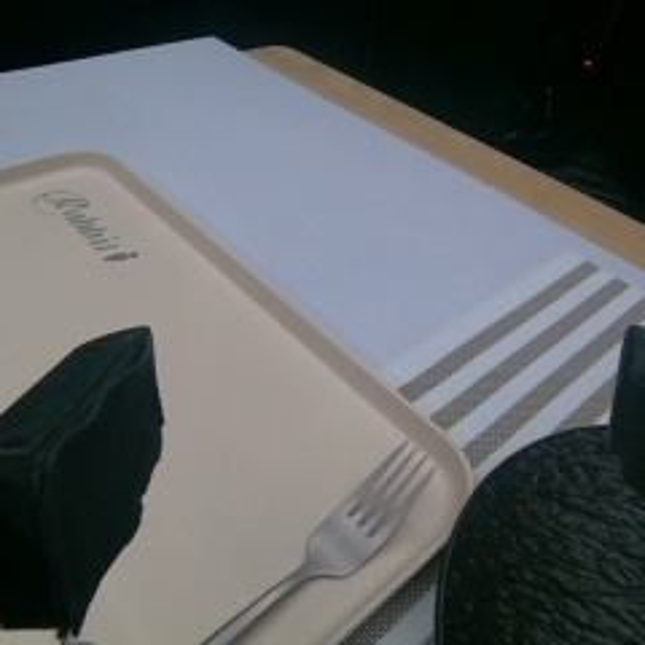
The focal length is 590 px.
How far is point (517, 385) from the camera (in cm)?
31.3
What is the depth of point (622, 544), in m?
0.238
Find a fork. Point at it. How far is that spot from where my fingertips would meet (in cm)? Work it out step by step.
Where the fingertips would meet: at (378, 356), depth ≈ 11.2 cm
Fork: at (350, 533), depth ≈ 24.0 cm
Ahead = object depth - fingertip depth = 24.0 - 11.2 = 12.8 cm
Right of the fingertips ≈ -0.1 cm
Down from the fingertips ≈ 8.1 cm
Total distance = √(ahead² + right² + down²) = √(12.8² + (-0.1)² + 8.1²) = 15.1 cm
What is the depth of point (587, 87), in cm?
172.1
